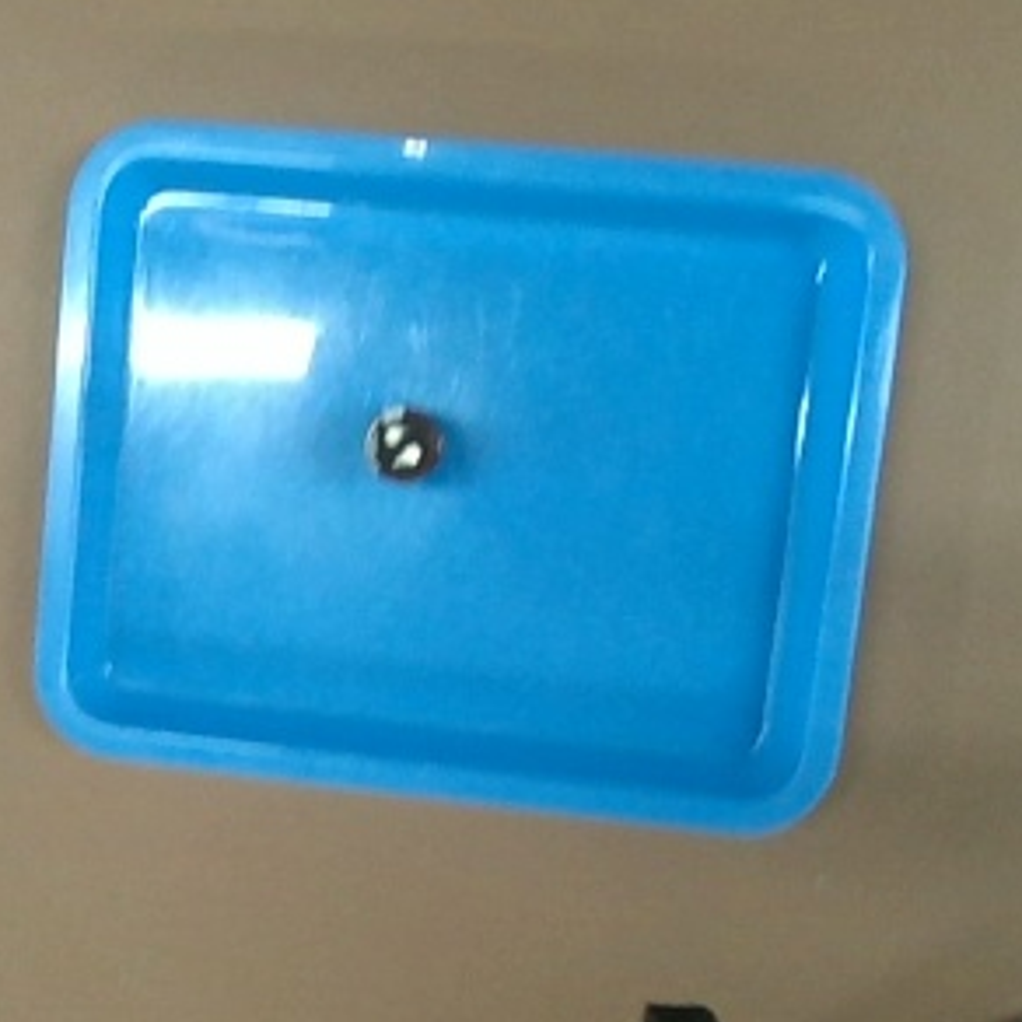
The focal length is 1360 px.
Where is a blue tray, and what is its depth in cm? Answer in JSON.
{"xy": [600, 614], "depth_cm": 58.1}
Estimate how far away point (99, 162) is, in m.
0.555
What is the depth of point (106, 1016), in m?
0.622
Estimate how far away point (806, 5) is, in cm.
55.0
